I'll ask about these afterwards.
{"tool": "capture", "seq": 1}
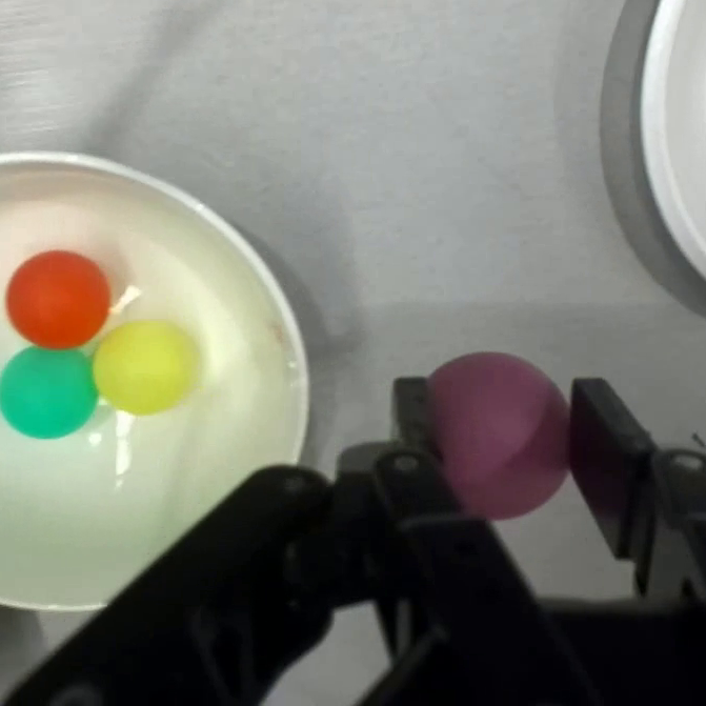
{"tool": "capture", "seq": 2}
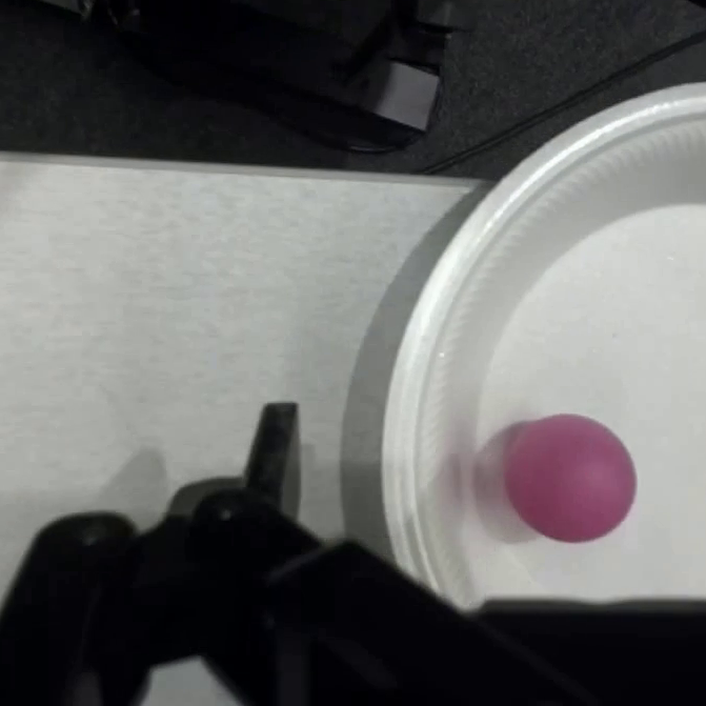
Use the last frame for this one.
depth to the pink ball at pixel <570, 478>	22.3 centimetres
